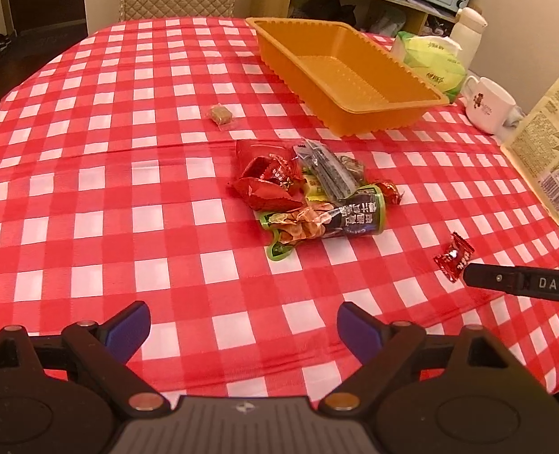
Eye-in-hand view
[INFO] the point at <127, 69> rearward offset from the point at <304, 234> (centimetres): 14.4
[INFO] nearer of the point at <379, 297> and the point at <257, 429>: point at <257, 429>
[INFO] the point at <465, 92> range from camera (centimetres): 55.0
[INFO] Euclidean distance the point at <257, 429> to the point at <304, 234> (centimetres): 23.2
